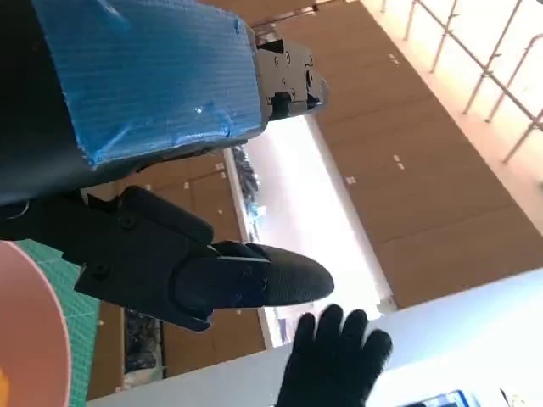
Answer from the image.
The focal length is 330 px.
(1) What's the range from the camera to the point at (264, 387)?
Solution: about 93 cm
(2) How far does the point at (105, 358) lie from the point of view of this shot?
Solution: about 137 cm
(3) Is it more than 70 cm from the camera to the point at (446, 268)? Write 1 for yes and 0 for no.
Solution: 1
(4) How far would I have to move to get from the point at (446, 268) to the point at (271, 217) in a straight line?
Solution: about 110 cm
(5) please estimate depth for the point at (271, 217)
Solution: about 228 cm
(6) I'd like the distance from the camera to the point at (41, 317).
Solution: about 29 cm
